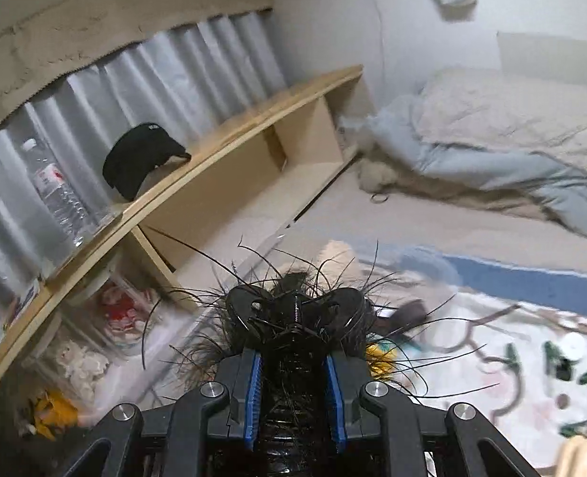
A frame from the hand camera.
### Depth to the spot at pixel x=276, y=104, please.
Approximately 74.9 cm.

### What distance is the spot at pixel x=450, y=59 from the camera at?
Approximately 78.5 cm.

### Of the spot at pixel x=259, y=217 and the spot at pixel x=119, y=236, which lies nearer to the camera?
The spot at pixel x=119, y=236.

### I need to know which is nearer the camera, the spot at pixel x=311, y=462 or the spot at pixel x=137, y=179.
The spot at pixel x=311, y=462.

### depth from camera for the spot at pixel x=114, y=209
Approximately 48.1 cm.

